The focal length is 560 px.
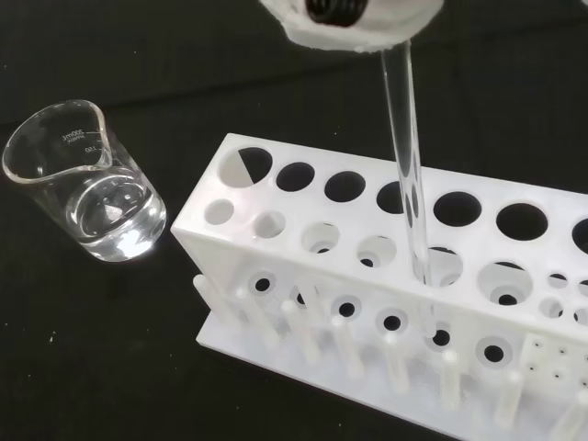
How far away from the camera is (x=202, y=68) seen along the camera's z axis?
1.684 ft

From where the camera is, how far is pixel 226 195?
0.996 ft

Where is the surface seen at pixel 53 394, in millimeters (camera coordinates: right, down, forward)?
(-154, 110, 360)

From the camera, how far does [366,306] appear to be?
1.108ft

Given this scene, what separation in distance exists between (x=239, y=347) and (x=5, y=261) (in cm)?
21.2

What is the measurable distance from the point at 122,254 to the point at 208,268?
104 mm

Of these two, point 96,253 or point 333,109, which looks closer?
point 96,253

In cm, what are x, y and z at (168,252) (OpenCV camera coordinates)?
(-9.2, 2.2, 40.4)

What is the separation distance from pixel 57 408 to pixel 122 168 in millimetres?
156

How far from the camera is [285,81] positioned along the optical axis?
1.570 ft

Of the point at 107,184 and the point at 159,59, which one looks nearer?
the point at 107,184

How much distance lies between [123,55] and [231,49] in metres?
0.114

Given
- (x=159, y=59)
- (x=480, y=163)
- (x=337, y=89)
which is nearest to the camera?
(x=480, y=163)

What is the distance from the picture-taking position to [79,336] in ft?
1.248

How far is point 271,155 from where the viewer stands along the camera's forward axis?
0.315m

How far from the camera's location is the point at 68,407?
35.3 cm

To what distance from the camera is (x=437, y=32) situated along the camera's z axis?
470 millimetres

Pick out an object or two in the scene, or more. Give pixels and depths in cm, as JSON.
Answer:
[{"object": "rack", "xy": [386, 276], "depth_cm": 25.7}]
